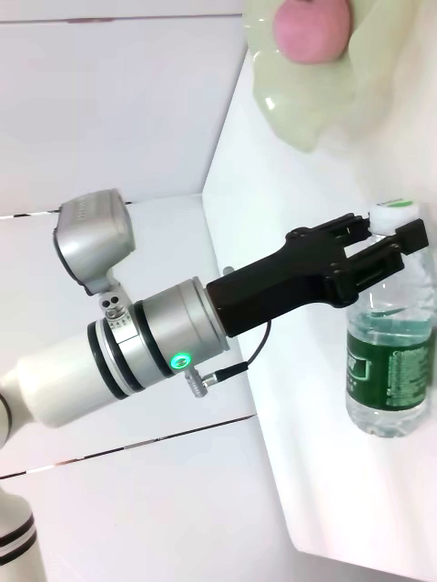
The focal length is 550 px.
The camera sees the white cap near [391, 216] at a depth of 37.7 cm.
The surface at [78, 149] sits 77.9 cm from the camera.
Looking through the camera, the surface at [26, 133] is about 71.8 cm away.
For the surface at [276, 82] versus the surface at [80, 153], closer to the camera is the surface at [276, 82].
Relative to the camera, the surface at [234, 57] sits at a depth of 69.1 cm.
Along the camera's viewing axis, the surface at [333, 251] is 35.0 cm out.
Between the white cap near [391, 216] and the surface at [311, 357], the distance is 29.2 cm.
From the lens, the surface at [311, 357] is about 63.8 cm away.
